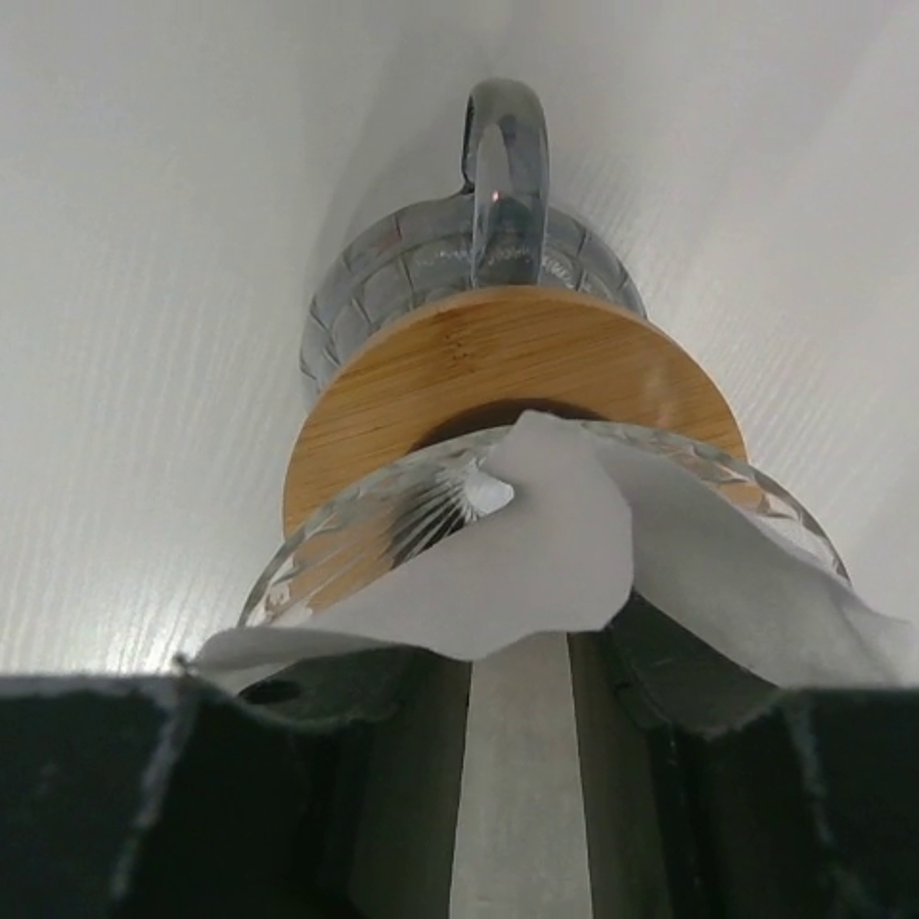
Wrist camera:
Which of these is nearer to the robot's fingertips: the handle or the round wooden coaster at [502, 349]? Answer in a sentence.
Measured against the handle and the round wooden coaster, the gripper tips sit closer to the round wooden coaster.

